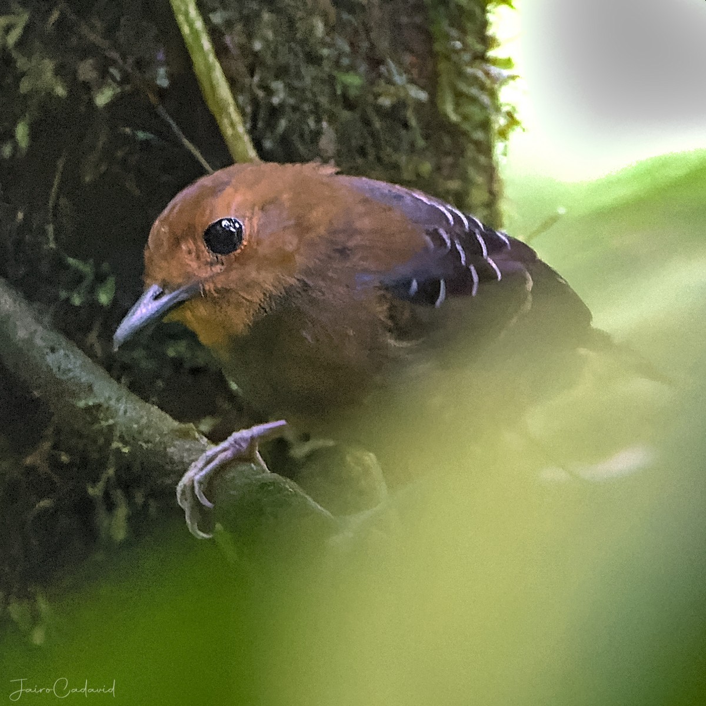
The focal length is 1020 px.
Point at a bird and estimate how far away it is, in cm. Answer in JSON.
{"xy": [350, 303], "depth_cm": 20.2}
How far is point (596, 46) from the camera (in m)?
0.214
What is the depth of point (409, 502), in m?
0.205
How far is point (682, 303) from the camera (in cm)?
20.9
